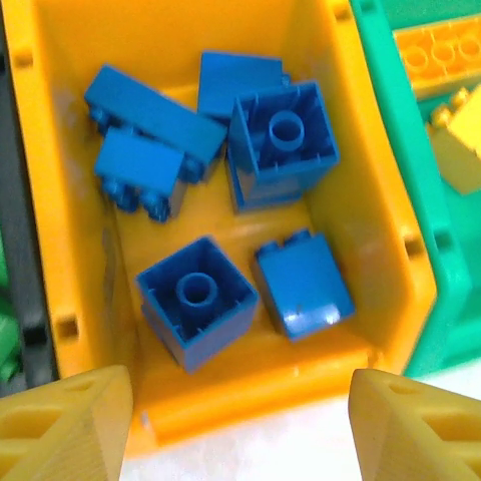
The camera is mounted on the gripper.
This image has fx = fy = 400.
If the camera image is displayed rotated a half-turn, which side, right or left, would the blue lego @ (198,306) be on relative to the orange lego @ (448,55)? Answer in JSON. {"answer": "right"}
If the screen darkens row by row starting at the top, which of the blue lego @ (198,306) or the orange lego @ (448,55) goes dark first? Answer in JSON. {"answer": "the orange lego"}
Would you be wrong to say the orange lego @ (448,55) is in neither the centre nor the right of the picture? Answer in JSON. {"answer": "yes"}
